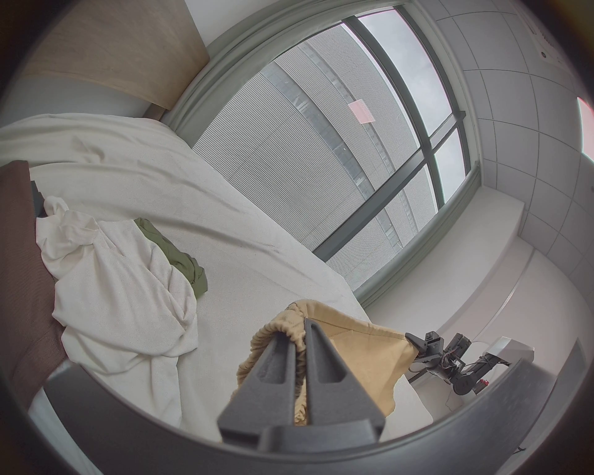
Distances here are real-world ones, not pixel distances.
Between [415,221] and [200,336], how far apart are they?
2.052m

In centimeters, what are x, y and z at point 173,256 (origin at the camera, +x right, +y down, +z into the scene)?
(-20.0, 3.0, 21.6)

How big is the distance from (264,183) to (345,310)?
0.978 m

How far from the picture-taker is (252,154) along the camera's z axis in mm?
989

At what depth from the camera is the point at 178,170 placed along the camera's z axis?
0.469 meters

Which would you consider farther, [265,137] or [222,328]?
[265,137]

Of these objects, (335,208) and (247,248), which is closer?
(247,248)

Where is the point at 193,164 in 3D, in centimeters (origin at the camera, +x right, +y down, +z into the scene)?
(-48.4, -33.9, 62.3)

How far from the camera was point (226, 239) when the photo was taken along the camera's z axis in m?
0.439

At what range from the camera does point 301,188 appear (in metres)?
1.209

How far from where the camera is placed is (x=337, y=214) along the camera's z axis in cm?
141.0

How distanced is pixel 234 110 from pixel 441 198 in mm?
2441

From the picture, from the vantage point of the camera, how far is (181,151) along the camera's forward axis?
0.603m

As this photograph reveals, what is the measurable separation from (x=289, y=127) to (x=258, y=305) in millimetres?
1109

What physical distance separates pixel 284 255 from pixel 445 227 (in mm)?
2123

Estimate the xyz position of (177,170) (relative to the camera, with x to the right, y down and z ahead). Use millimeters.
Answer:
(-427, -238, 463)

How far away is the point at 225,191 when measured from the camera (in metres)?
0.716

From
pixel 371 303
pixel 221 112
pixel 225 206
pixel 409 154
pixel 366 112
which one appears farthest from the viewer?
pixel 371 303

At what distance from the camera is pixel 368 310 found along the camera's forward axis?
1.843 metres

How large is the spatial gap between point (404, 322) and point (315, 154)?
199.0 centimetres

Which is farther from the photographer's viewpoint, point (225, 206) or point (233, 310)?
point (225, 206)

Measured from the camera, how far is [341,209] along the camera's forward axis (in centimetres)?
140.3

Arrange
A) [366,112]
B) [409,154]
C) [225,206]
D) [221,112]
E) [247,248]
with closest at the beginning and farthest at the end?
[247,248]
[225,206]
[221,112]
[366,112]
[409,154]
